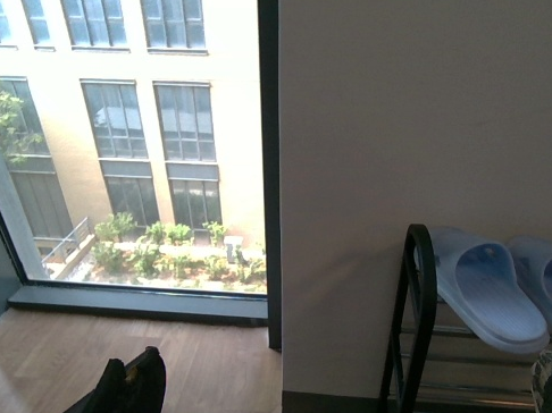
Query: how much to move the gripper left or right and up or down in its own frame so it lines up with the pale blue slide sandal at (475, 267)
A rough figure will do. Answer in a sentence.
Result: Go 185 mm to the right and 184 mm down.
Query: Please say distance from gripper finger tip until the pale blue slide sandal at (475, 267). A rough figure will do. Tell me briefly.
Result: roughly 449 mm
